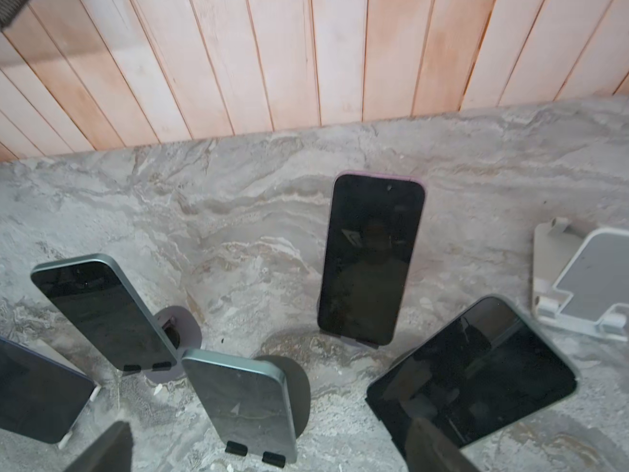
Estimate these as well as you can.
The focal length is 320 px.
(1) left or right for the dark phone stand seen at (296, 376)
Solution: right
(2) How far does the hand have to reach forward to get level with the dark phone stand seen at (296, 376)? A rough figure will do.
Solution: 8 inches
